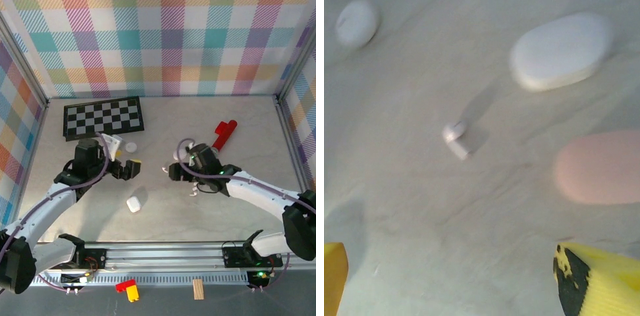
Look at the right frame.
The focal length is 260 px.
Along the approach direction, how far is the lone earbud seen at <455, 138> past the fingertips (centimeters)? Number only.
12.6
